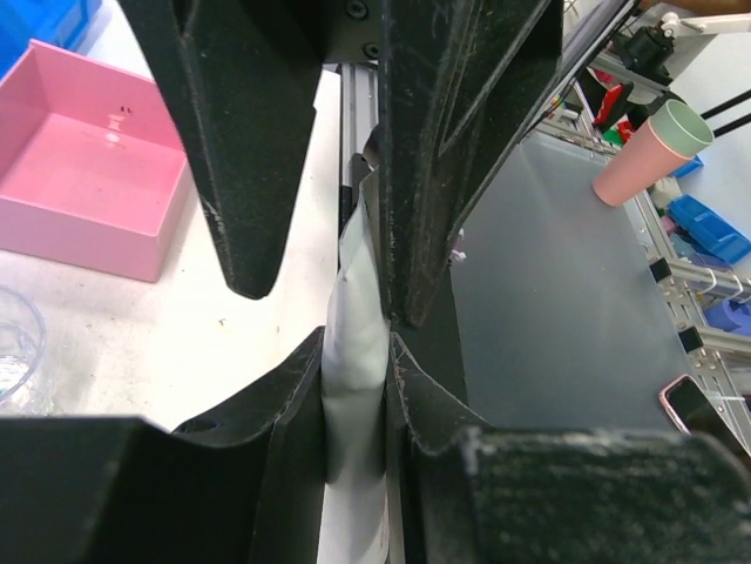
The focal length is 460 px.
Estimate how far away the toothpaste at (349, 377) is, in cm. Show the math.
Actual size ≈ 1.4 cm
Opposite edges: (321, 377), (384, 378)
Size in the image = √((384 − 321)² + (378 − 377)²) = 63 px
Distance = focal length × actual size / size in the image = 460 × 1.4 / 63 = 10.2 cm
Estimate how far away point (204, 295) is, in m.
0.413
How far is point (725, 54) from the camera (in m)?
1.954
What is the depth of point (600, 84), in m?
1.060
